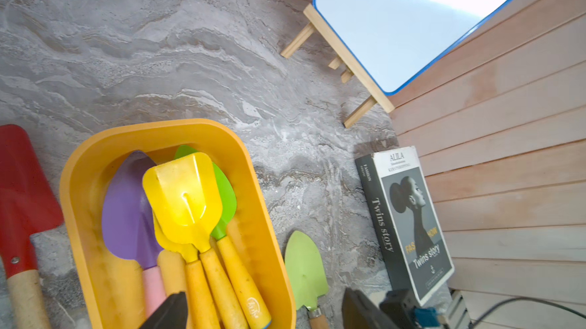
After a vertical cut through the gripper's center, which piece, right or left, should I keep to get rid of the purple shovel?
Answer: Right.
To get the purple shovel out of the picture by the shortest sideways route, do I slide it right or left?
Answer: Left.
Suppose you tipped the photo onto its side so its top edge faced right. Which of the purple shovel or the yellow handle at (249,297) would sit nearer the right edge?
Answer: The purple shovel.
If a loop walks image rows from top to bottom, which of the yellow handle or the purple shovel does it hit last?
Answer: The yellow handle.
